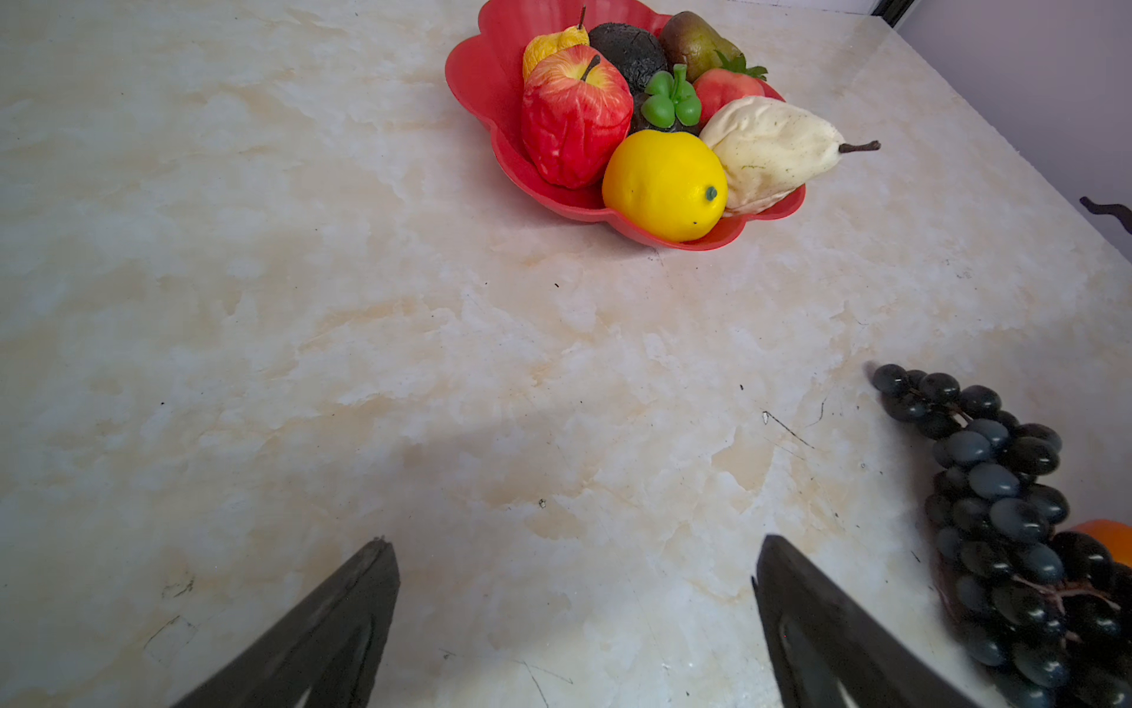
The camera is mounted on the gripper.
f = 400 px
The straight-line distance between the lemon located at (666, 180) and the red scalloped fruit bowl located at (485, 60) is 15.4 cm.
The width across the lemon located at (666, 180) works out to 7.0 cm.
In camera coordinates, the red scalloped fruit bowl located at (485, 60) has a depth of 26.6 cm.
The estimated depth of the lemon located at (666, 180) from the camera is 21.4 cm.
